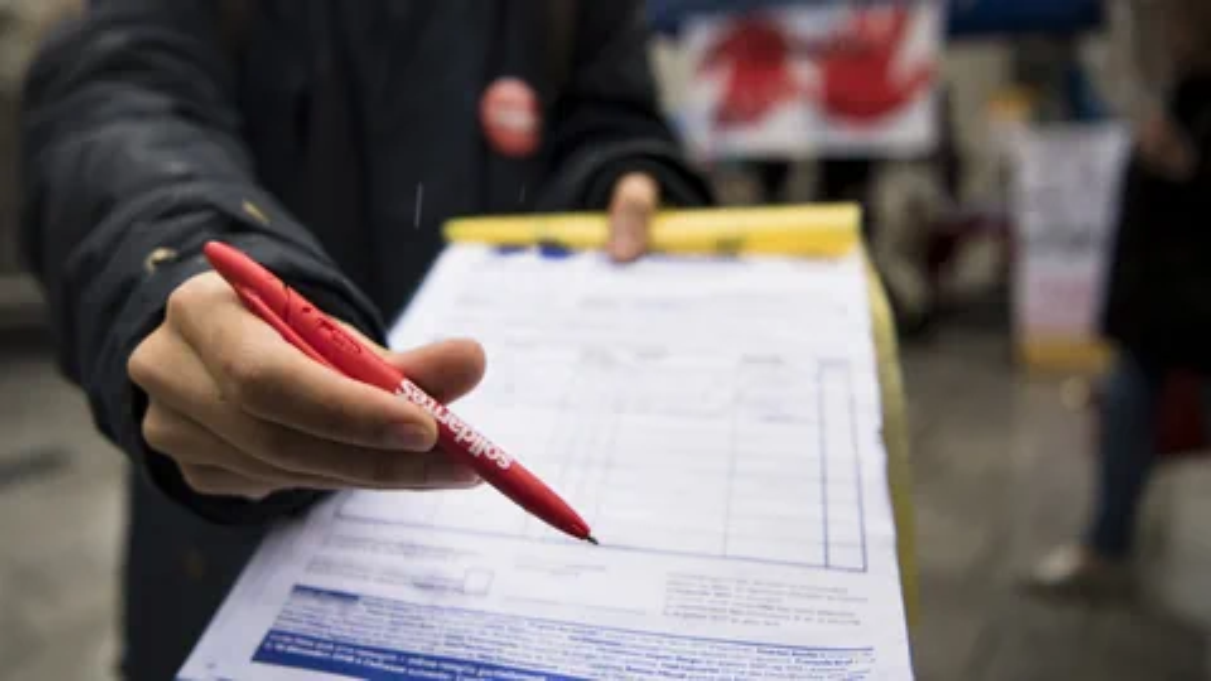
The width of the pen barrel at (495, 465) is 0.4 inches.
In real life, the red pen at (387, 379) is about 6.3 inches long.
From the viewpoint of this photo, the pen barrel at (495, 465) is 19.4 inches away.
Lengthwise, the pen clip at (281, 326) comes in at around 1.7 inches.
